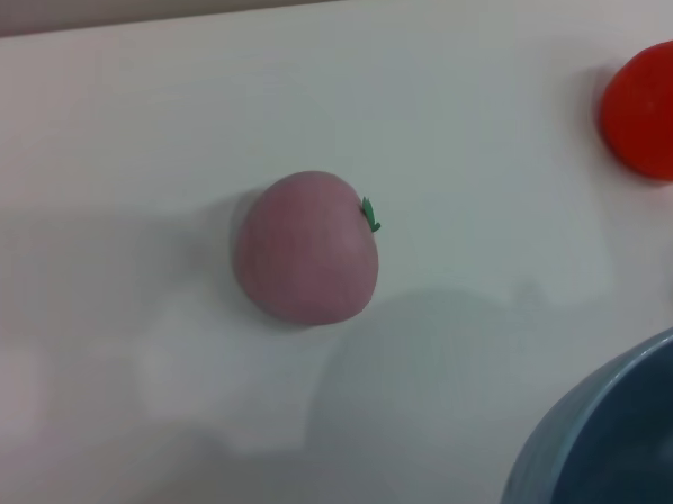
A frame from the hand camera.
Quick one: the surface at [347, 476] nearer the lens than the surface at [334, 117]? Return a boolean.
Answer:
True
The pink peach-like toy at [306, 246] is how far from the red-orange toy at [653, 109]? (Unit: metres) Tell me briefly.
Answer:
roughly 0.237 meters
Please tell me the depth of the red-orange toy at [653, 109] as seen from the camera. (Unit: metres) Tell me briefly.
Answer:
Around 0.382 meters.
Measure the straight-line distance from the surface at [159, 188] to the surface at [253, 385]. (Unit: metres) Tell me briefly.
Answer:
Around 0.094 meters, point to point.
